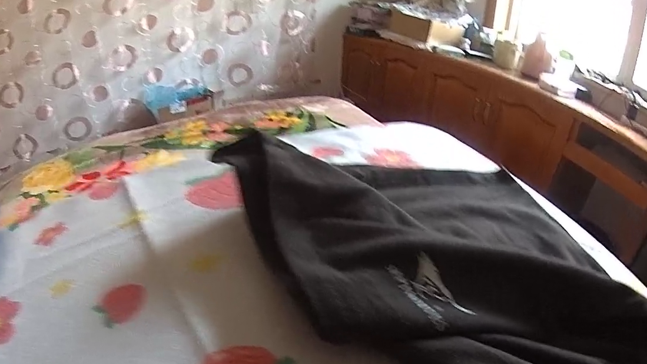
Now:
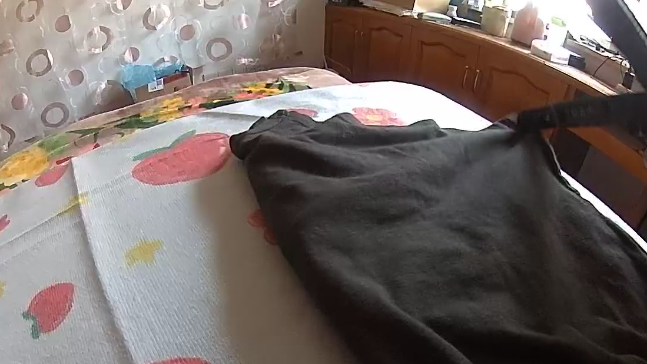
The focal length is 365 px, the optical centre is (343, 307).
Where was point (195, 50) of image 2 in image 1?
[217, 74]
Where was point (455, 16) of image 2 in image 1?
[468, 50]
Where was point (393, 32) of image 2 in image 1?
[408, 63]
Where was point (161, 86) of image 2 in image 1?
[183, 108]
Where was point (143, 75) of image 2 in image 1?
[166, 96]
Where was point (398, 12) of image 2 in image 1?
[413, 44]
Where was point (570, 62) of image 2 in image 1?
[576, 96]
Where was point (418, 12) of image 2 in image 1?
[432, 45]
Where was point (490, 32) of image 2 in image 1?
[501, 65]
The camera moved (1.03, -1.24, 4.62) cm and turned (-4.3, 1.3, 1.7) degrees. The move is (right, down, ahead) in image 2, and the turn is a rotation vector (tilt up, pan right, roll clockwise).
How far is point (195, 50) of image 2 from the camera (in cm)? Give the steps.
Same point in image 1: (217, 74)
Lens distortion: too large to triangulate
Depth by eye ≈ 137.2 cm
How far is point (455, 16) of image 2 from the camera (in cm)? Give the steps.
Same point in image 1: (468, 50)
Lens distortion: too large to triangulate
Depth by eye ≈ 121.7 cm
